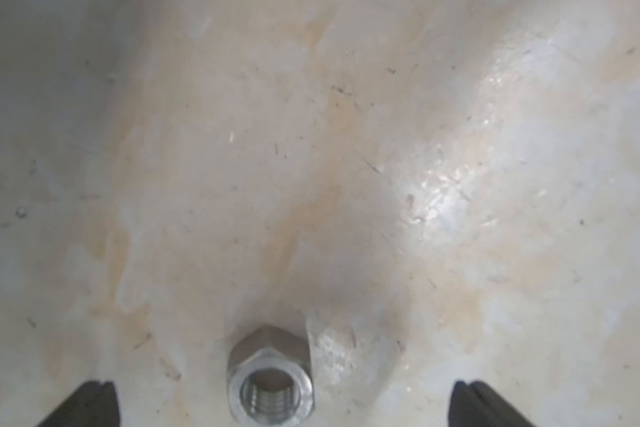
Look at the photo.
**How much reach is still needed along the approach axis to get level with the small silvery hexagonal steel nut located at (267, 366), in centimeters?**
1.0cm.

